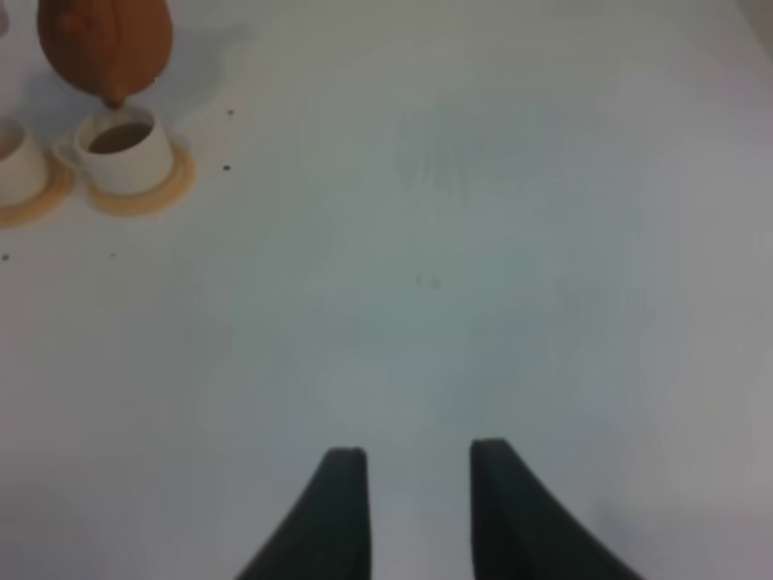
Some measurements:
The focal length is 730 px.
Between the filled teacup at pixel x=122, y=148 and the teapot at pixel x=103, y=41, the distance is 7.4 cm.
The estimated width of the filled teacup is 5.5 cm.
